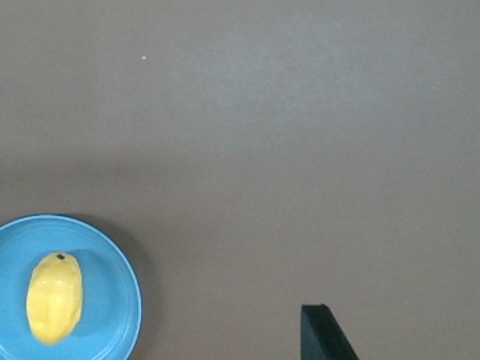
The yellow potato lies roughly 15.3in from the fingertips.
